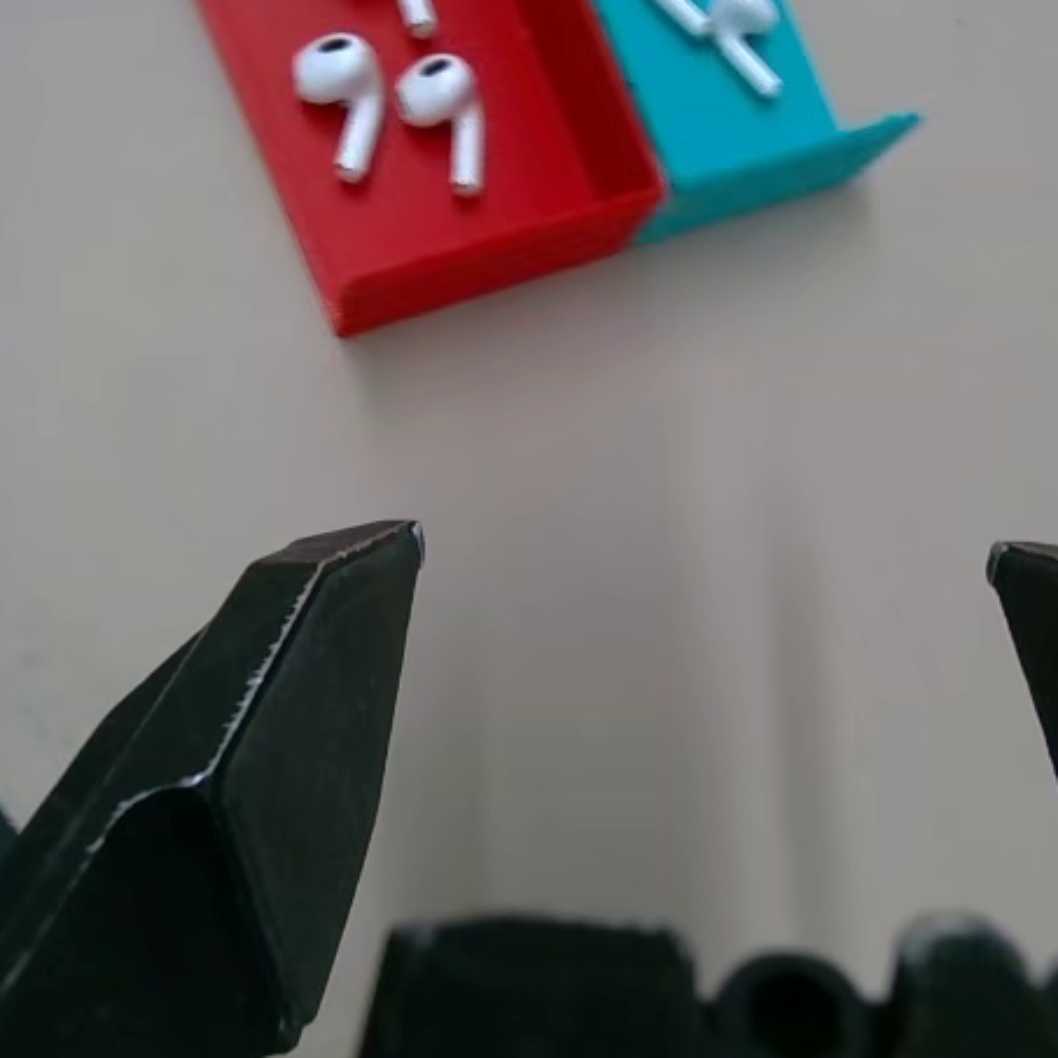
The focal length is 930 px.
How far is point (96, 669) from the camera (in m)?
0.173
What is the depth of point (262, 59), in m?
0.201
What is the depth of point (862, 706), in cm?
22.4
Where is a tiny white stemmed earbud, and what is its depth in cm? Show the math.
Position in the image: (337, 71)
Edges: (318, 38), (372, 147)
Size in the image = √((372 − 318)² + (147 − 38)²) = 122 px
Physical size ≈ 2.5 cm
Distance from the camera = focal length × physical size ÷ size in the image = 930 × 2.5 ÷ 122 = 19.1 cm
